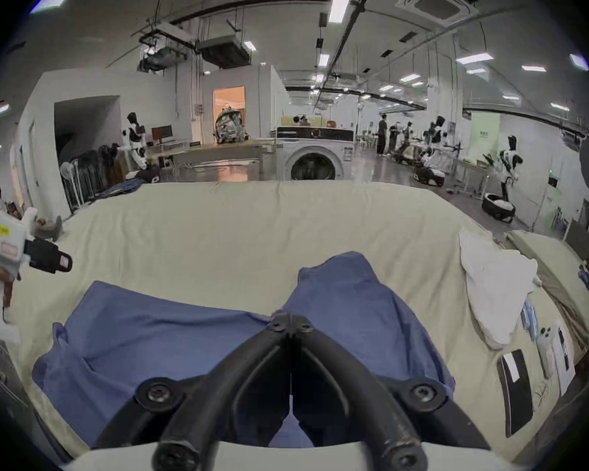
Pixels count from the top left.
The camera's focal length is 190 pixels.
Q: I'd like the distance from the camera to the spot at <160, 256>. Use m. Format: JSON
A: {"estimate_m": 0.383}
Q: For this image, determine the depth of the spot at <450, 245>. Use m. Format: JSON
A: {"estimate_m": 0.429}
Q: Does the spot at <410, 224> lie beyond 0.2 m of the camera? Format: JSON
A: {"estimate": true}
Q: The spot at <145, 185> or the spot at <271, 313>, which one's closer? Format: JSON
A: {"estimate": "spot at <271, 313>"}
